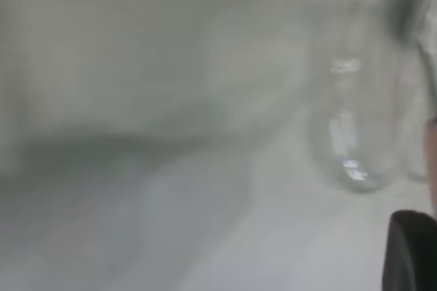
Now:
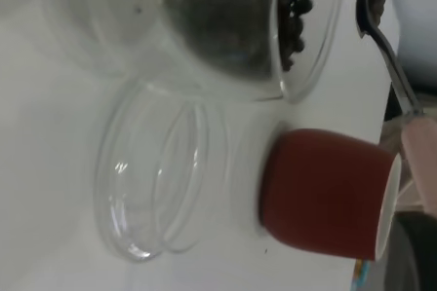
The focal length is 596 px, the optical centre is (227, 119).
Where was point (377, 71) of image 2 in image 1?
out of view
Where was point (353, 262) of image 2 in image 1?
out of view
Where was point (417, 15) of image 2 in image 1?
out of view
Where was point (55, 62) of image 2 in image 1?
out of view
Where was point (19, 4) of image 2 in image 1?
out of view
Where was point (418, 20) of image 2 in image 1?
out of view
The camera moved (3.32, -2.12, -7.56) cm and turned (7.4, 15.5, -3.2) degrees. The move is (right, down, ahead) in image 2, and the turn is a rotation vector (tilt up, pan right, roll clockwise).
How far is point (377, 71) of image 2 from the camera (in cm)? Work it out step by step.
In image 1: out of view, so can't triangulate
Depth: about 80.2 cm
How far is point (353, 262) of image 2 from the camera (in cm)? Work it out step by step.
In image 1: out of view, so can't triangulate
Depth: about 91.9 cm
